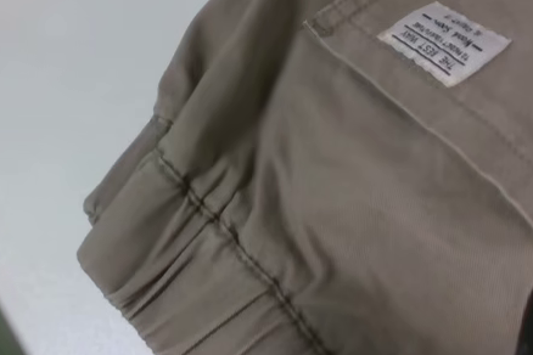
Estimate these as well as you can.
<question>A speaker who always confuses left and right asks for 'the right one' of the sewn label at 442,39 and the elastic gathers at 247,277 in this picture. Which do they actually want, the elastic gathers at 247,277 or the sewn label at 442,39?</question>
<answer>the elastic gathers</answer>
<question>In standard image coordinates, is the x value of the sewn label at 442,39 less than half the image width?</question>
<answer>no</answer>
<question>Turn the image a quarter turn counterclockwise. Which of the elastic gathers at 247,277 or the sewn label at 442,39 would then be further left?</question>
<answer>the sewn label</answer>
